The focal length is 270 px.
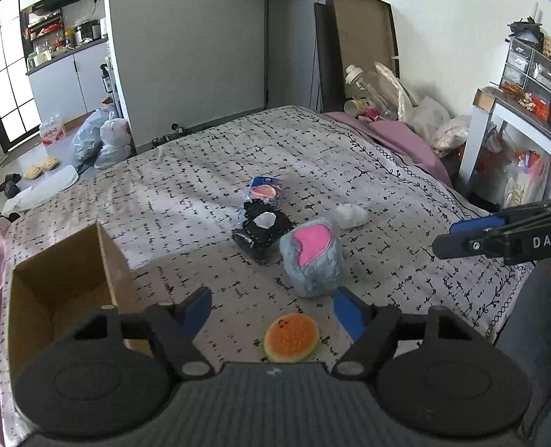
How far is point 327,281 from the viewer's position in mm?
270

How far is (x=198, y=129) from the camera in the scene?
4.916 ft

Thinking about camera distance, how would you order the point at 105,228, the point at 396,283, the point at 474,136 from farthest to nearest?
1. the point at 474,136
2. the point at 105,228
3. the point at 396,283

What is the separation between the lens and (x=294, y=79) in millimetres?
1395

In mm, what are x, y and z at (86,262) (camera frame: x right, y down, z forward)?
(-245, 49, 276)

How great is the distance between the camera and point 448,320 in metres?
0.077

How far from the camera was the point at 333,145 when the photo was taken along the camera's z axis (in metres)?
0.561

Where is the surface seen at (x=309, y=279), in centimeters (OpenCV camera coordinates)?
(3.5, 5.7, 26.6)

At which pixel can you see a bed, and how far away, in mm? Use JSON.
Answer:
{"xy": [401, 190], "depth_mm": 450}

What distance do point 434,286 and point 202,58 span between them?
1547 mm

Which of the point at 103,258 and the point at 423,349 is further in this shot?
the point at 103,258

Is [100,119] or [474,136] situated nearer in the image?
[474,136]

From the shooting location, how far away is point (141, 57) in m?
1.060

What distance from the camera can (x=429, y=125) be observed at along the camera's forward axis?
2.074 ft

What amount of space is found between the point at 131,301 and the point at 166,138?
134.5cm

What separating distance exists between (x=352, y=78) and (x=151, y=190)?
2.191 feet

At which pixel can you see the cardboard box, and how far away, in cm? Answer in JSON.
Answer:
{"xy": [64, 272], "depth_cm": 25.9}

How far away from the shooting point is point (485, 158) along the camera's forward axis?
20.63 inches

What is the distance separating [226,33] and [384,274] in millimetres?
1550

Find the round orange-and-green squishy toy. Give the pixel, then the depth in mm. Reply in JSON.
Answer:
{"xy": [291, 338], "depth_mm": 246}
